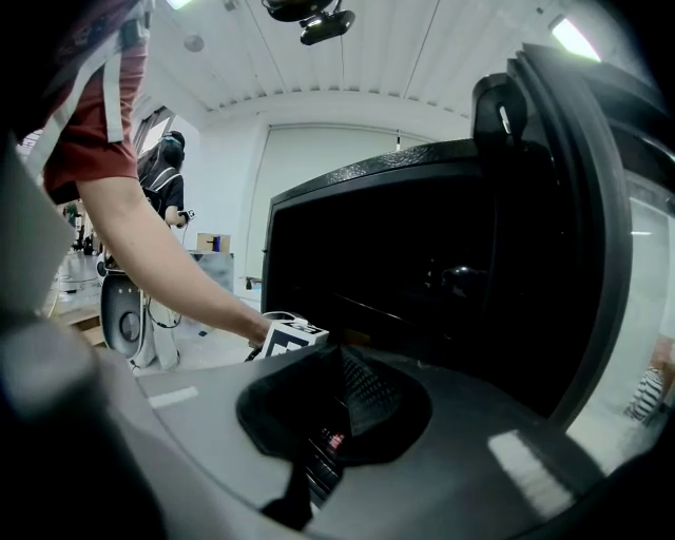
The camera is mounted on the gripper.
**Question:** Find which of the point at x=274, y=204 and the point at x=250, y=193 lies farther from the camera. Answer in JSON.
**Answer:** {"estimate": "point at x=250, y=193"}

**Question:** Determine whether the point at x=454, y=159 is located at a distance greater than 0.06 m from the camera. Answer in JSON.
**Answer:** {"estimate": true}

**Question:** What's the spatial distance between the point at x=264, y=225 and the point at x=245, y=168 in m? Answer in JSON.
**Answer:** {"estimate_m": 0.75}

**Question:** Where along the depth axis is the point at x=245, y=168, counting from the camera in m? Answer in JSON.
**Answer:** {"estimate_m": 1.58}

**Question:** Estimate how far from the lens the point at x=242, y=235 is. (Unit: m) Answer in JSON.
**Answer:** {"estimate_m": 1.75}

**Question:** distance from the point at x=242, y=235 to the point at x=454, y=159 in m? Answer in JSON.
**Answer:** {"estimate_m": 2.12}

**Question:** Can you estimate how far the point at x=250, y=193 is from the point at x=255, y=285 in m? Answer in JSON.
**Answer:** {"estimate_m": 1.15}

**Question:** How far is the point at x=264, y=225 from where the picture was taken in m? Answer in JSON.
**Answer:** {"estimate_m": 1.82}

